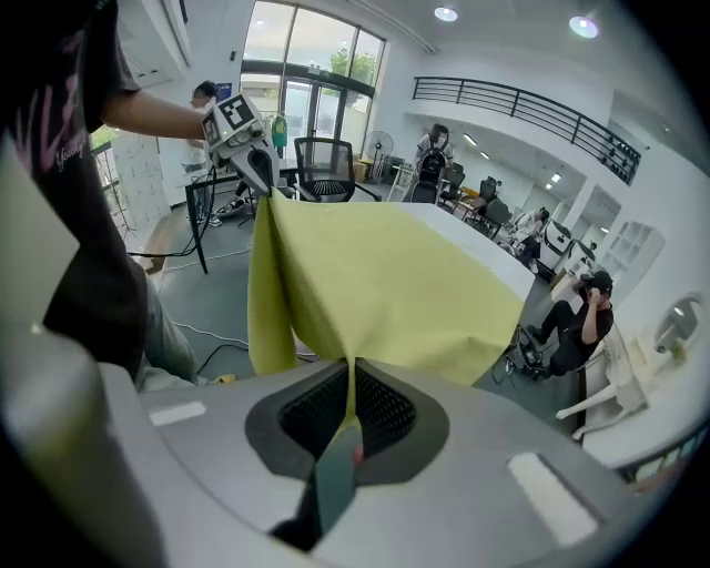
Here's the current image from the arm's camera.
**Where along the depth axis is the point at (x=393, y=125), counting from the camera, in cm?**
The depth of the point at (x=393, y=125) is 405.8cm.

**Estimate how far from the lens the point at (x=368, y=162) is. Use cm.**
Along the camera's viewing axis, the point at (x=368, y=162) is 438.2cm out.

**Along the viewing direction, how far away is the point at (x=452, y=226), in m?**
The point at (x=452, y=226) lies at roughly 0.725m from the camera.

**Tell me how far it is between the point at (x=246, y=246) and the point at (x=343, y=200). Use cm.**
A straight line from the point at (x=246, y=246) to the point at (x=343, y=200) would be 105.2cm long.

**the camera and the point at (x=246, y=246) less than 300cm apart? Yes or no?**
yes

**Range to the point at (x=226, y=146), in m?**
The camera sees the point at (x=226, y=146) at a depth of 0.206m.

